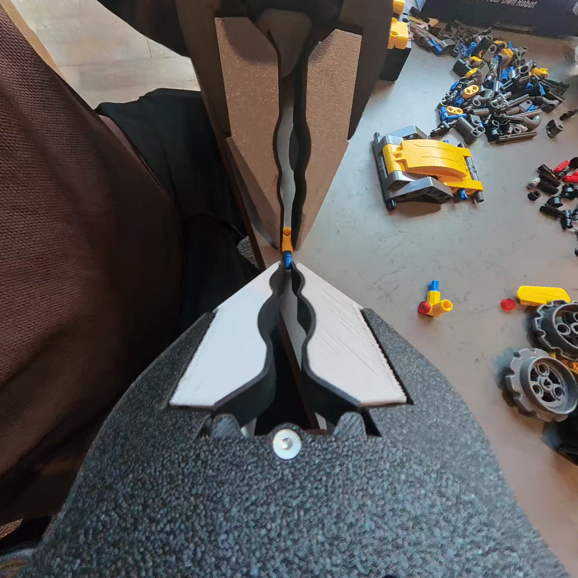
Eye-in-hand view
**Question:** Point [31, 532] — depth?
**Answer:** 0.219 m.

**Question:** is point [170, 522] further away than 0.02 m from cam
Reply YES or NO.
**Answer:** YES.

**Question:** Need depth of point [315, 465] from the camera.
**Answer:** 0.049 m.

**Question:** Work out which of point [166, 189] and point [83, 168] is closer to the camera.
**Answer:** Point [83, 168].

**Question:** Could you tell me how far apart point [170, 522] and point [315, 465] really are?
**Answer:** 0.027 m.

**Question:** Looking at this photo, what's the depth of point [498, 391]?
**Answer:** 0.146 m.

